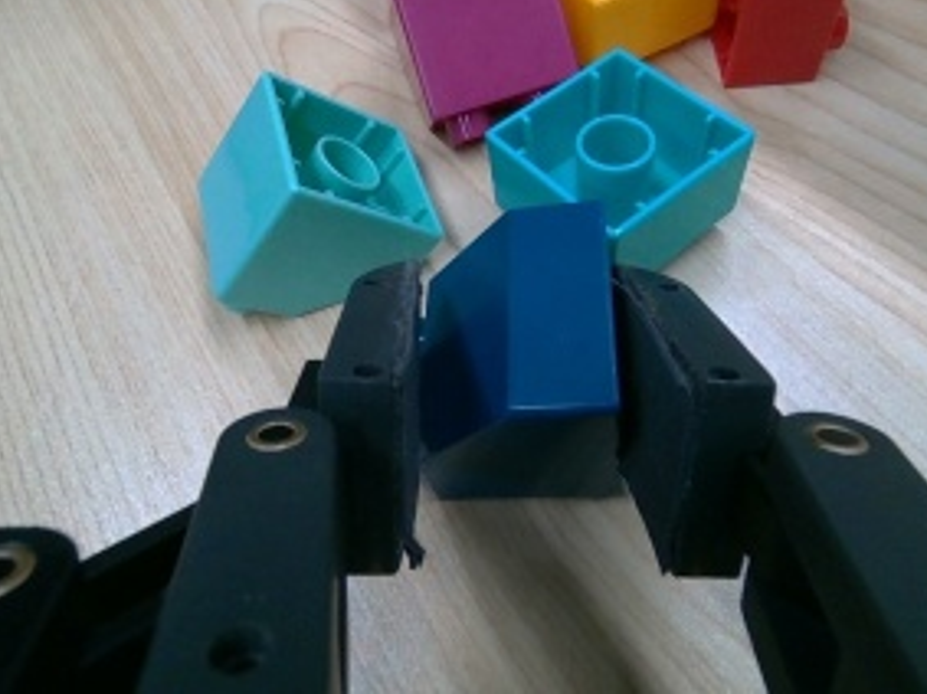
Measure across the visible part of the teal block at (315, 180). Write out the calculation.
True size ≈ 4.3 cm
Endpoints: (207, 235), (400, 138)
Size in pixels = √((400 - 207)² + (235 - 138)²) = 216 px
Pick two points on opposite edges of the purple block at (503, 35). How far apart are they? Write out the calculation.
True size ≈ 3.0 cm
Endpoints: (413, 63), (560, 19)
Size in pixels = √((560 - 413)² + (63 - 19)²) = 153 px
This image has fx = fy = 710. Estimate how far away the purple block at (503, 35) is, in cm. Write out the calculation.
Distance from the camera = focal length · true size / size in pixels = 710 · 3.0 / 153 = 13.9 cm
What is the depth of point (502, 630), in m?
0.100
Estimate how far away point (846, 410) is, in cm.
11.0
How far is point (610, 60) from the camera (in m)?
0.126
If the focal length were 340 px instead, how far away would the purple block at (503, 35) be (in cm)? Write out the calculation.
Distance from the camera = focal length · true size / size in pixels = 340 · 3.0 / 153 = 6.7 cm
